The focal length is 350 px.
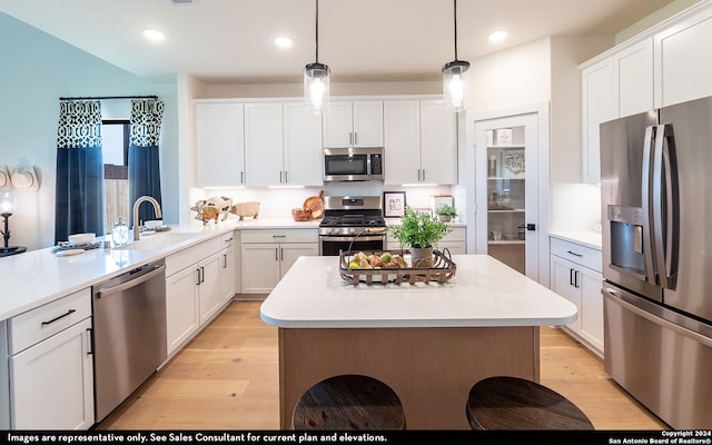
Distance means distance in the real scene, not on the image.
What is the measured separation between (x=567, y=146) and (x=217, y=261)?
3502mm

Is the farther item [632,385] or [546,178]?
[546,178]

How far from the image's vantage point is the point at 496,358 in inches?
56.3

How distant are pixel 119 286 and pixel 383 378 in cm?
154

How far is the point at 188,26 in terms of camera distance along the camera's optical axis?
291 cm

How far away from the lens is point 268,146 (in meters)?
4.24

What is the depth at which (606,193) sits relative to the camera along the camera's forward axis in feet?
7.44

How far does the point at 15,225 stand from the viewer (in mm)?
4562

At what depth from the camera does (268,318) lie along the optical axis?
48.4 inches

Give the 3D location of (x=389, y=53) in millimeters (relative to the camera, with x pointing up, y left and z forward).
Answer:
(1718, -346, 3584)

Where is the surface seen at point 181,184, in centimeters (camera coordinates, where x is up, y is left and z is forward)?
(45, 203, 410)

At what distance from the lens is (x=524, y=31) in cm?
309

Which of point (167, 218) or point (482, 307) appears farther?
point (167, 218)

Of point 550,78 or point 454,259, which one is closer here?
point 454,259

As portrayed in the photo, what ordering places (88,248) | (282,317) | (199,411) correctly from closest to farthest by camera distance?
1. (282,317)
2. (199,411)
3. (88,248)

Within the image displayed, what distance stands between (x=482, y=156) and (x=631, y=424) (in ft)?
8.38

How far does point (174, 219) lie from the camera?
15.1ft

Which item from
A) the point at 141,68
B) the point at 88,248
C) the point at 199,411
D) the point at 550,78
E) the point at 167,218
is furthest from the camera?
the point at 167,218

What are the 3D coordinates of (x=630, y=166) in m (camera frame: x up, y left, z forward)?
(0.33, -1.61, 2.06)

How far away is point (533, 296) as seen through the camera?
4.70ft

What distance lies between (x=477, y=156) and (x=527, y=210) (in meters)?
0.77

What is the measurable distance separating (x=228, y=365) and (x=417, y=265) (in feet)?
5.82

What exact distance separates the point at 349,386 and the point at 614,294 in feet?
6.46
